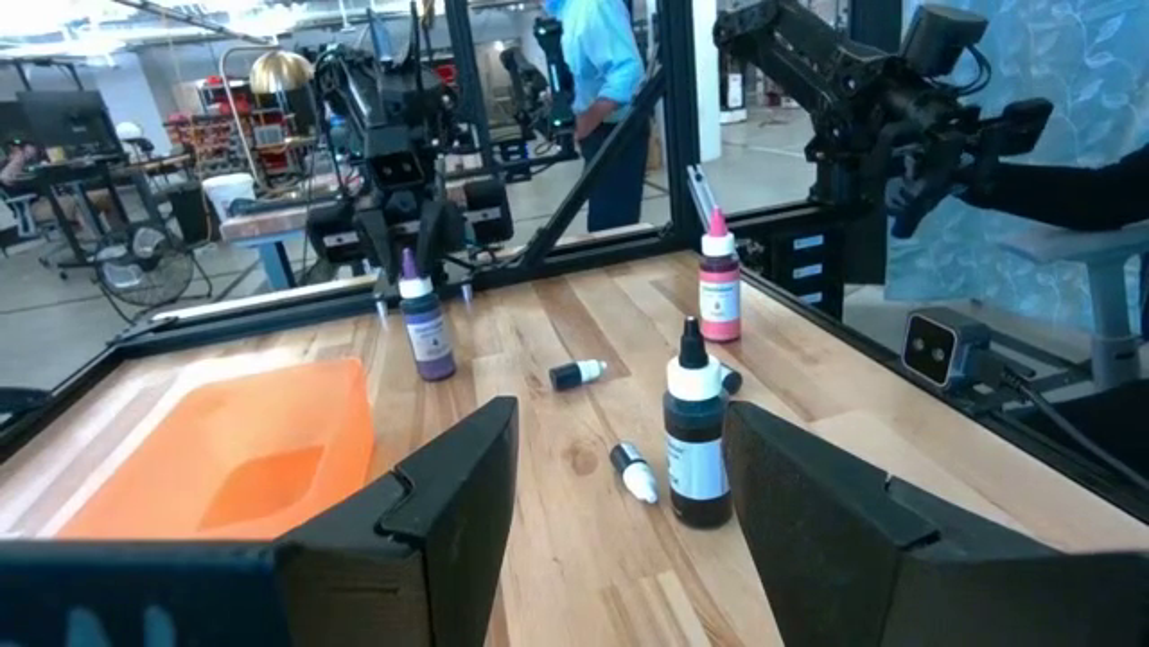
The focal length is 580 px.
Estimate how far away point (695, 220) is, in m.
0.806
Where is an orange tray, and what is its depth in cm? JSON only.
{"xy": [254, 457], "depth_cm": 44.9}
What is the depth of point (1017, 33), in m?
1.952
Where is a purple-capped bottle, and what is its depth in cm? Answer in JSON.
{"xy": [424, 320], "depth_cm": 52.3}
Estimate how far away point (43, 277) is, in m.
4.681
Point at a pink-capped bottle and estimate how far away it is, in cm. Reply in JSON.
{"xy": [720, 279], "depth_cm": 51.5}
